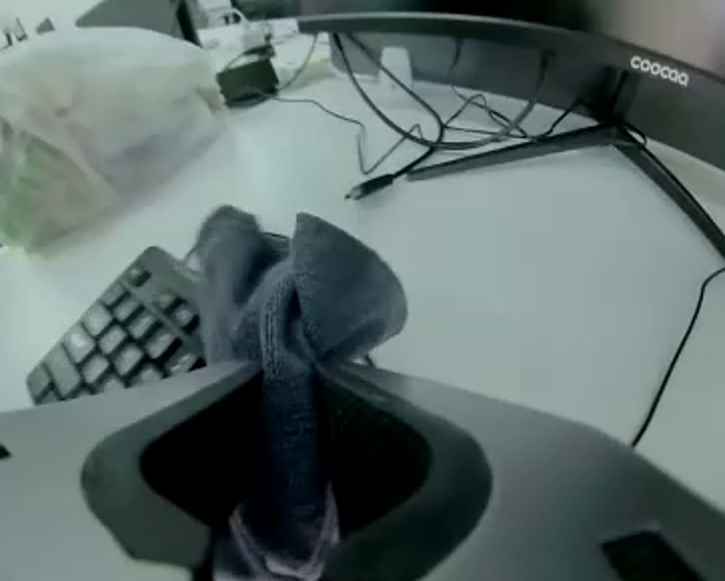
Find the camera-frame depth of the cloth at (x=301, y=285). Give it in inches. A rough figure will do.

4 in

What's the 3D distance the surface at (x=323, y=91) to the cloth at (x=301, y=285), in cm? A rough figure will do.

37 cm

